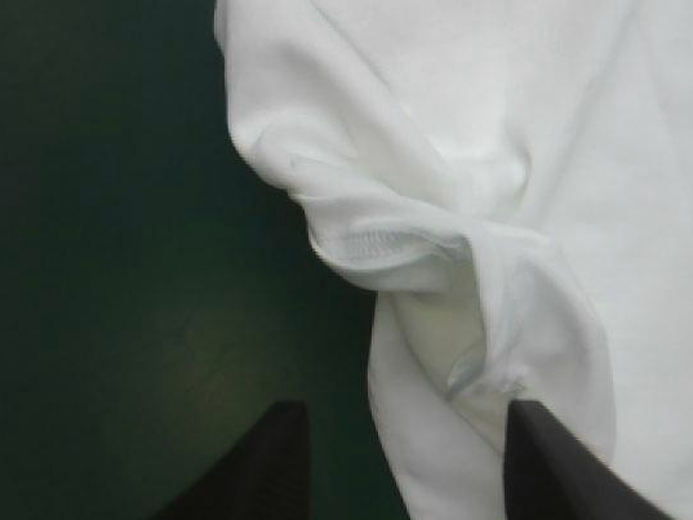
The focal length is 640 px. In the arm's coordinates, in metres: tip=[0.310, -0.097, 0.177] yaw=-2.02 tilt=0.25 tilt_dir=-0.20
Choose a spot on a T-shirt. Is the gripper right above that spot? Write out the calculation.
T-shirt: at (514, 194)
Where the gripper would land: (425, 346)
Gap right in the picture: about 0.029 m
Gap up in the picture: about 0.046 m
Picture right, in the arm's axes = (cos(yaw), sin(yaw)) = (cos(-2.02), sin(-2.02)) = (-0.434, -0.901)
Picture up, in the arm's axes = (-sin(yaw), cos(yaw)) = (0.901, -0.434)
Move = gap right * picture right + gap up * picture up = 0.029 * (-0.434, -0.901) + 0.046 * (0.901, -0.434) = (0.029, -0.046) m
Target = tip + move = (0.310, -0.097) + (0.029, -0.046) = (0.339, -0.143) m
Distance to move = sqrt(0.029^2 + (-0.046)^2) = 0.054 m
Lined up (within 0.02 m)? 0.054 >= 0.02, so no
